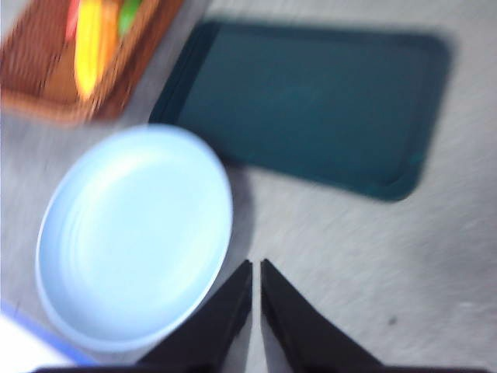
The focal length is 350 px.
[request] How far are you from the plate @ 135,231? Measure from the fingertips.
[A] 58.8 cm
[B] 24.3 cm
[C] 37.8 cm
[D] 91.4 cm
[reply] [B]
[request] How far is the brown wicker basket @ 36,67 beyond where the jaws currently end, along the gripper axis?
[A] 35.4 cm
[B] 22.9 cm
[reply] [A]
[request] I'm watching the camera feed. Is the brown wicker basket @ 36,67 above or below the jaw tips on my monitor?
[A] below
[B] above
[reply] [B]
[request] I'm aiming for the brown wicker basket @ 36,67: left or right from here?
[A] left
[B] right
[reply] [A]
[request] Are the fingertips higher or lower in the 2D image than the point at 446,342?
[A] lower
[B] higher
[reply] [B]
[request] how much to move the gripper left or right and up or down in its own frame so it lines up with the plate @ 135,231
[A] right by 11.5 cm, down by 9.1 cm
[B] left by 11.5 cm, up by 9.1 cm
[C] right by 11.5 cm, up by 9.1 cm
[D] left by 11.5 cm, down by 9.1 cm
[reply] [D]
